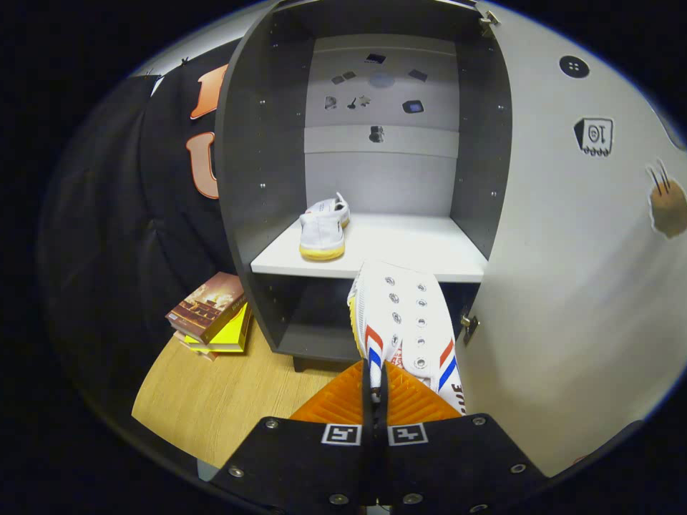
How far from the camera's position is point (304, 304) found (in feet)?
1.52

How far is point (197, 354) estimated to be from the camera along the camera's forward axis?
1.522ft

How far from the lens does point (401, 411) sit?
0.262ft

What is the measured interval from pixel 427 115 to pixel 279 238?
399 millimetres

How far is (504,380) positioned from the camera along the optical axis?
18.2 cm

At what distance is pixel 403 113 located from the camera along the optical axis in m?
0.38

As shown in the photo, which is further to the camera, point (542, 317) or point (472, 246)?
point (472, 246)

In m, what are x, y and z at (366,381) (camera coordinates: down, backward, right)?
(0.077, -0.110, 0.010)

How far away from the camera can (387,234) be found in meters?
0.38

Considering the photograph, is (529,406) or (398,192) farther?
(398,192)

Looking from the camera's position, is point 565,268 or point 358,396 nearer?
point 358,396

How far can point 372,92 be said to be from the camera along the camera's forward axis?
36.7cm

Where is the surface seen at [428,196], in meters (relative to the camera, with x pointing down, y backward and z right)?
(-0.152, -0.461, 0.176)

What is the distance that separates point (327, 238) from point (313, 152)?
27.8 centimetres

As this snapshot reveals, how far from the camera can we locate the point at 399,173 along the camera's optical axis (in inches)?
17.54

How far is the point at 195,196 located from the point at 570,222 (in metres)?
0.87

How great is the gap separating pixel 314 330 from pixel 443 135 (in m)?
0.50

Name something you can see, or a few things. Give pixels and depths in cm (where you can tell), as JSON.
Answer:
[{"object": "wood-grain floor", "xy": [213, 400], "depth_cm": 34.2}, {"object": "shoe cabinet", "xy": [255, 179], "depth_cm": 29.5}, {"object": "smooth white shelf", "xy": [413, 250], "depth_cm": 32.4}, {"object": "white canvas shoe", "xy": [406, 325]}]
